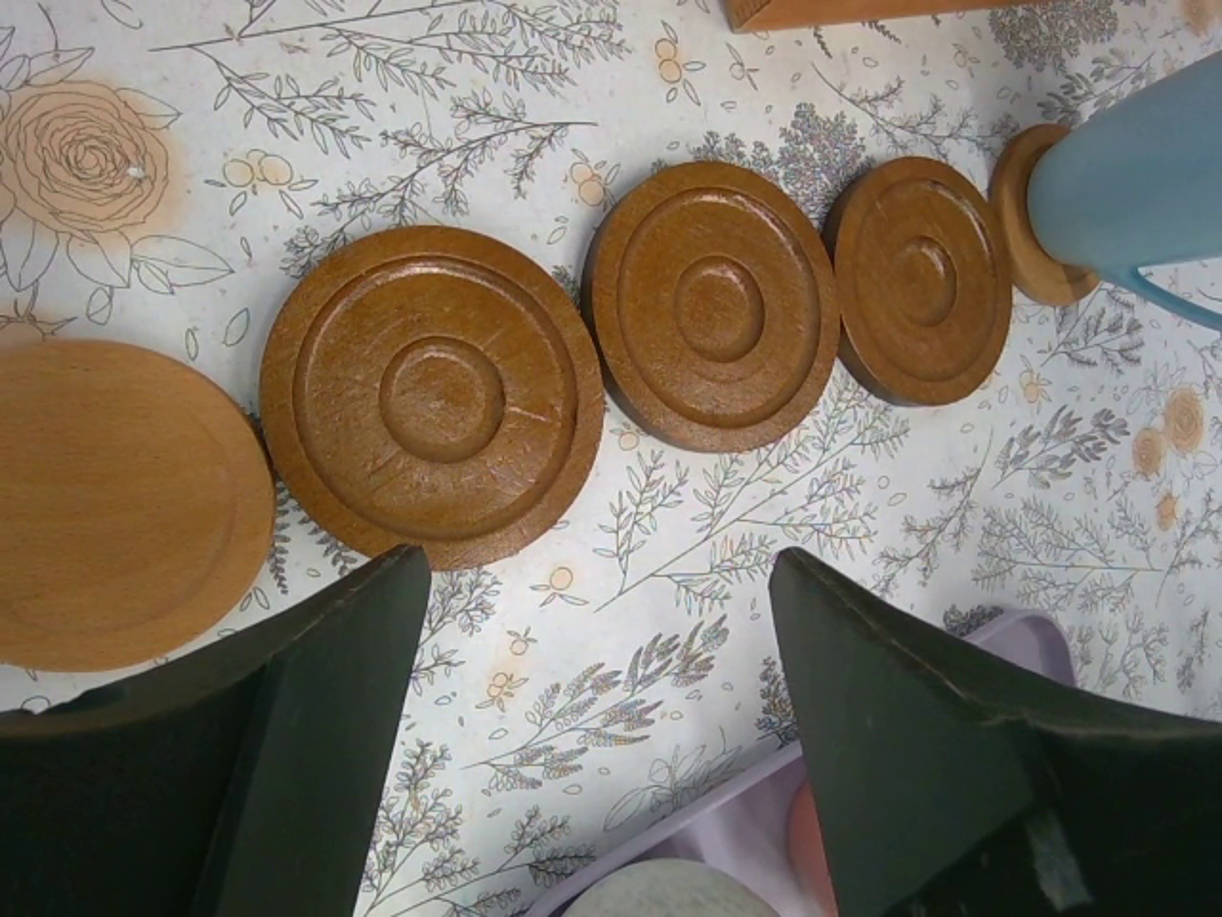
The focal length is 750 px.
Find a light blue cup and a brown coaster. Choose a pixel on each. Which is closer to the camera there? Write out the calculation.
Light blue cup: at (1127, 195), depth ≈ 31.1 cm
Brown coaster: at (711, 300), depth ≈ 28.2 cm
Comparison: 28.2 < 31.1
Closer: brown coaster
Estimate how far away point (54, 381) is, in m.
0.194
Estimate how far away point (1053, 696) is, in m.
0.077
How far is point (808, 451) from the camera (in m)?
0.311
